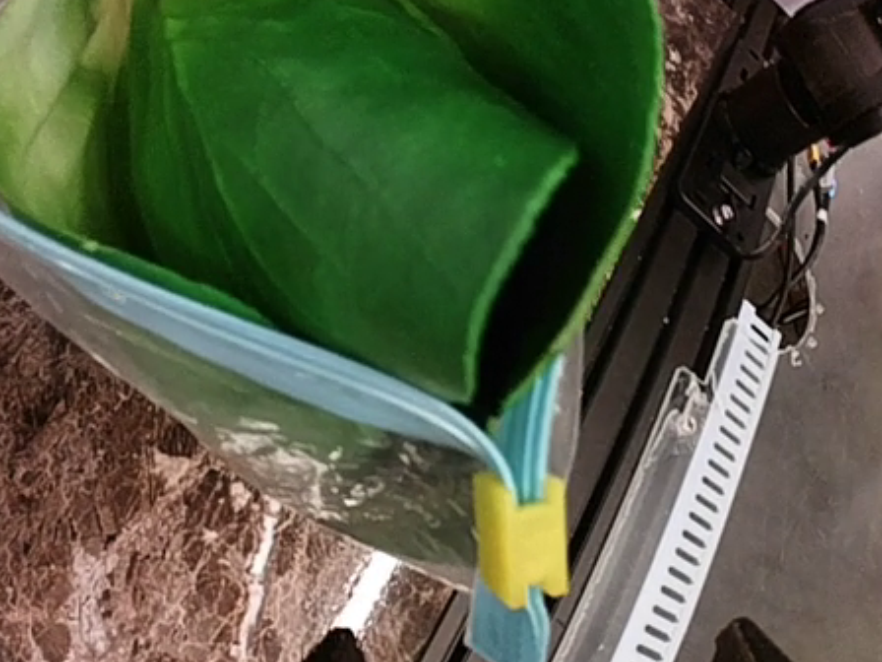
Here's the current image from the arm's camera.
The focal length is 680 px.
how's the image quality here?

Slightly soft, but usable

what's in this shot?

A clear zip bag with a blue seal and a yellow slider holds large green leaves, lying on a brown marbled surface beside black metal rails and a white slotted strip.

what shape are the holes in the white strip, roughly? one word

Oblong

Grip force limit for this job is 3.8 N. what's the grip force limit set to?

3.8 N

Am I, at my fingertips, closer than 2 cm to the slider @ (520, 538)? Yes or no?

no

